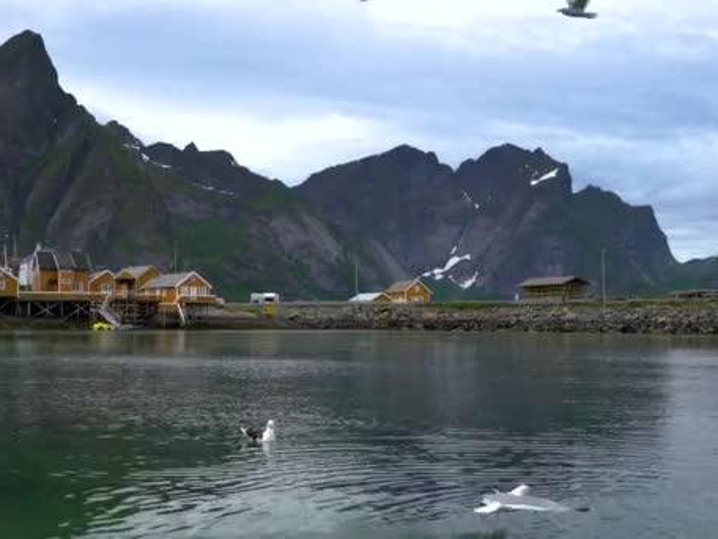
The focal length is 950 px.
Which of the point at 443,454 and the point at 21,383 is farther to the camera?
the point at 21,383

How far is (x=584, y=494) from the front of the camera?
2299 centimetres

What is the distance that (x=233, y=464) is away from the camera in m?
26.3

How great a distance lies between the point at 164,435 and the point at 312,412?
7993mm

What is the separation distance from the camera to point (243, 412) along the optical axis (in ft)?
123

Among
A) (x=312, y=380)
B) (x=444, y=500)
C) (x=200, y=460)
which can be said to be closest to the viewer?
(x=444, y=500)

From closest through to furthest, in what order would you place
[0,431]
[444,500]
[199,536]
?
1. [199,536]
2. [444,500]
3. [0,431]

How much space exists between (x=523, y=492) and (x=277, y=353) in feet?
181

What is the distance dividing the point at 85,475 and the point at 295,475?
5.42 m

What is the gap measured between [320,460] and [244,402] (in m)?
14.2

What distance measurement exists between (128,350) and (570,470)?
189 ft

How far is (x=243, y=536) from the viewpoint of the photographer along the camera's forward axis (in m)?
18.7

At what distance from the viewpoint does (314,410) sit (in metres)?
38.2

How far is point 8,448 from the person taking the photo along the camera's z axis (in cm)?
2829

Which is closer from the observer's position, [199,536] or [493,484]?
[199,536]

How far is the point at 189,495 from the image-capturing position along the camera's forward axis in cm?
2220

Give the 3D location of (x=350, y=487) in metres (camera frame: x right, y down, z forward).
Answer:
(-0.21, 5.37, 23.34)

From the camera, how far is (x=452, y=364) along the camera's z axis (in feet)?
208

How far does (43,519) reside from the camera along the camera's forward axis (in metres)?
20.0

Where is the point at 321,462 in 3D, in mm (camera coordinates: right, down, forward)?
(-1044, 5441, 26708)

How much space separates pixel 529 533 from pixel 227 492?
7.43 metres

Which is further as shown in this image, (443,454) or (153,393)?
(153,393)

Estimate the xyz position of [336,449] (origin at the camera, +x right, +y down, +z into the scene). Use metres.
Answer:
(-0.69, 5.46, 28.68)
